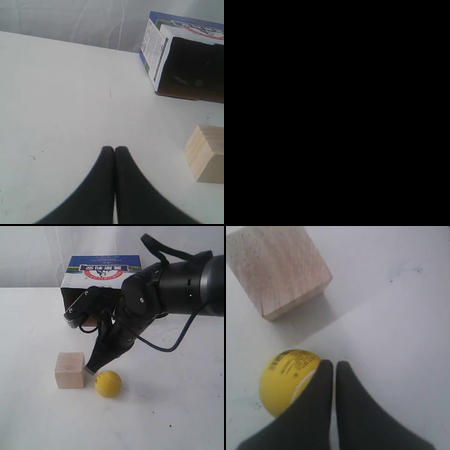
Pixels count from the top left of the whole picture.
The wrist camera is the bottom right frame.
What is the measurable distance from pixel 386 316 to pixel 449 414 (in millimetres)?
126

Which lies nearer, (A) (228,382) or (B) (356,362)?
(A) (228,382)

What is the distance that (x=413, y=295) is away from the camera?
254mm

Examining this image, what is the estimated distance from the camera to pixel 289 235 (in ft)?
0.560

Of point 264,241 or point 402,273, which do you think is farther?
point 402,273

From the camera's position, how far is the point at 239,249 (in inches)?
6.45

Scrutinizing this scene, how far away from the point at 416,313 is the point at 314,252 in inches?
5.38

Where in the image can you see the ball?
(286, 378)

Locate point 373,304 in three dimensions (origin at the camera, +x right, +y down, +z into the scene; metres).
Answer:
(0.038, -0.036, 0.244)

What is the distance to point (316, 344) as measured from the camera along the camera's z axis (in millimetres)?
230

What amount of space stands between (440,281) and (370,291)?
0.086 meters

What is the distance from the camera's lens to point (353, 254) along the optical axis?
244mm

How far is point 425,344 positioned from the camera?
25.3 centimetres

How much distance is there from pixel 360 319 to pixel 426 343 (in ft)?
0.258

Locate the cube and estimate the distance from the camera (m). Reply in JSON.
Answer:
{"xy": [273, 268], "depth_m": 0.168}

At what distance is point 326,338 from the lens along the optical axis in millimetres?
233

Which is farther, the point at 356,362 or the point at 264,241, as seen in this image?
the point at 356,362

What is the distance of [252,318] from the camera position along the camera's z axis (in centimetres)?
22.0

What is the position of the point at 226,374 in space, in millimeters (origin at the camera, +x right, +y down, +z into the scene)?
(-101, 33, 213)
